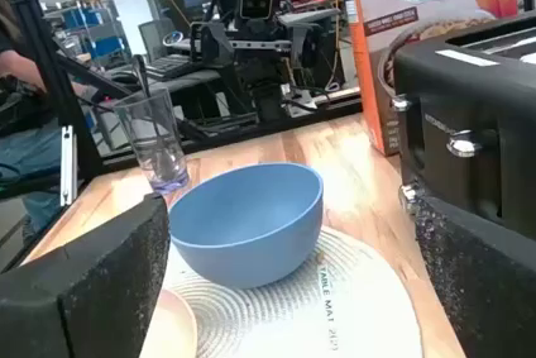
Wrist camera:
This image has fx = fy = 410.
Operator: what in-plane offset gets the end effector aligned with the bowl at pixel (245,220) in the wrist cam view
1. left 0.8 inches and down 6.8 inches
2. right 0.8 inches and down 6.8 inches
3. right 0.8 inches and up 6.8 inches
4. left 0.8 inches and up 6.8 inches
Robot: 1
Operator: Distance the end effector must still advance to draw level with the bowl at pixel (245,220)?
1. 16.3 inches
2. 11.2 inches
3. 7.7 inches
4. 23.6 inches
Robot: 2
